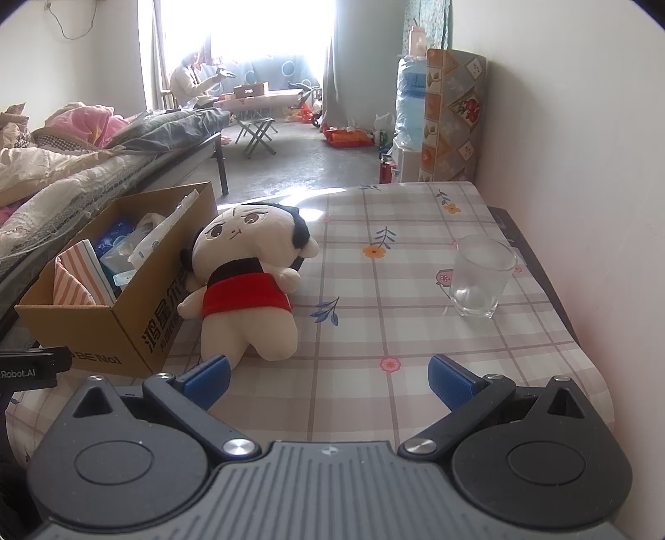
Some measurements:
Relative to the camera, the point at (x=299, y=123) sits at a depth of 323.0 cm.
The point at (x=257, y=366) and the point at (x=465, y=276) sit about 24.6 cm from each other.
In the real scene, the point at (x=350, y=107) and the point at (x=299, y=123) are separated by 103.7 cm, point to point.
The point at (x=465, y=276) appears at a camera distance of 32.8 cm.
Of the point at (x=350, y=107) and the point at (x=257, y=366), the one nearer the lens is the point at (x=257, y=366).
